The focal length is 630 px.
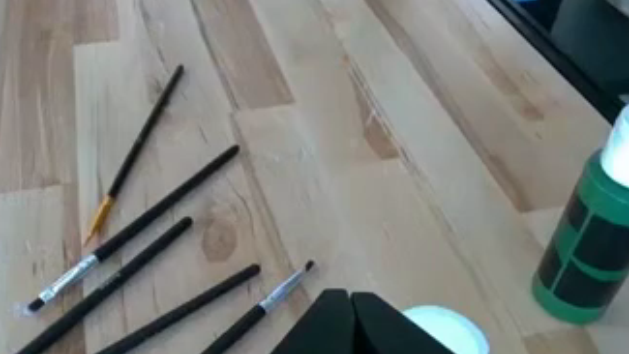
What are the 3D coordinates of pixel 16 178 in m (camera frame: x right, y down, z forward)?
(-0.161, 0.001, 0.331)

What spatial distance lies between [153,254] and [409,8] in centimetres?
29.7

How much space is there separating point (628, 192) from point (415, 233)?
10.8 centimetres

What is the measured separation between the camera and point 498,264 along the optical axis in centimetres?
30.2

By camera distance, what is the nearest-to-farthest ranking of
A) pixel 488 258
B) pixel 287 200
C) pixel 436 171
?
pixel 488 258
pixel 287 200
pixel 436 171

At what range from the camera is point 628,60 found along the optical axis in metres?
2.017

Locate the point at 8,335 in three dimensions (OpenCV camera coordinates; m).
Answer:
(-0.131, 0.068, 0.258)

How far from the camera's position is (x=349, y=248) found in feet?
1.002

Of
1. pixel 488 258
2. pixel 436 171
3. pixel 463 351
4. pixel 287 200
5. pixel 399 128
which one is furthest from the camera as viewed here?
pixel 399 128

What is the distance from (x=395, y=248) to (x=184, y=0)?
285 millimetres

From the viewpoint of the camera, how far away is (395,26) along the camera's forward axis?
0.472 m

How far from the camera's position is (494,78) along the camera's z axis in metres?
0.423

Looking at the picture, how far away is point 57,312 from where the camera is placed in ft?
0.879

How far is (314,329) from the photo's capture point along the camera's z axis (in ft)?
0.287

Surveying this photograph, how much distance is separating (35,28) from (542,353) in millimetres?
394

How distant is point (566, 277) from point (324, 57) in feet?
0.769

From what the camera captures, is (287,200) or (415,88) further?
(415,88)

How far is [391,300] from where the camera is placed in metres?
0.282

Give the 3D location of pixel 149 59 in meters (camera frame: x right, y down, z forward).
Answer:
(-0.111, -0.079, 0.425)

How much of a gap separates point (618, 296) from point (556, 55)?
0.215 metres

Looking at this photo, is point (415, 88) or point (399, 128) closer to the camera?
point (399, 128)

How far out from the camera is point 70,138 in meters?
0.359

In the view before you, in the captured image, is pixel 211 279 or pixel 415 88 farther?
pixel 415 88
